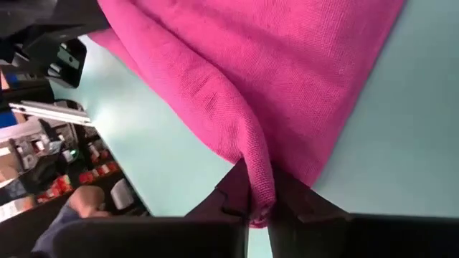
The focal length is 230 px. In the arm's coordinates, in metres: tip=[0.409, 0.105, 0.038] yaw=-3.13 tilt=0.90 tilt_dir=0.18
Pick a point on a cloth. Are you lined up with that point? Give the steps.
Cloth: pixel (255, 65)
Spot straight below the gripper: (278, 157)
Offset right in the image ~ -0.026 m
Offset up in the image ~ 0.040 m
Image right, in the arm's axes = (cos(yaw), sin(yaw)) = (cos(-3.13), sin(-3.13)) = (-1.000, -0.012)
Image up, in the arm's axes = (-sin(yaw), cos(yaw)) = (0.012, -1.000)
Move = offset right * image right + offset up * image up = -0.026 * (-1.000, -0.012) + 0.040 * (0.012, -1.000) = (0.026, -0.040) m
Goal = tip + move = (0.409, 0.105) + (0.026, -0.040) = (0.435, 0.065) m
Length of the move = sqrt(0.026**2 + (-0.040)**2) = 0.048 m
Lined up (within 0.02 m)? 0.048 >= 0.02, so no
